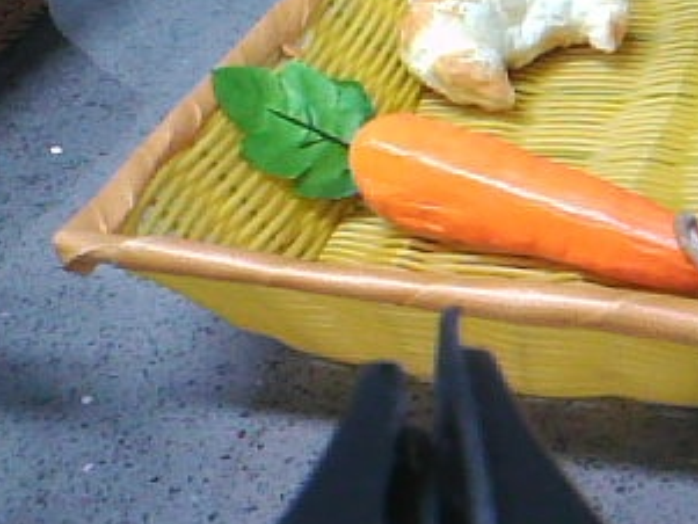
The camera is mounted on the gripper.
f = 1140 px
How far away does the spot at pixel [671, 158] sit from the point where this was shot? Measure in inches. No need to be exact.
About 16 inches.
Estimate the camera's range to the spot at pixel [17, 307]. Measure in inches. No need to be exact.
About 17 inches.
Give me the range from the camera to the spot at pixel [590, 341]. Measure in inches. No need to be exact.
About 11 inches.
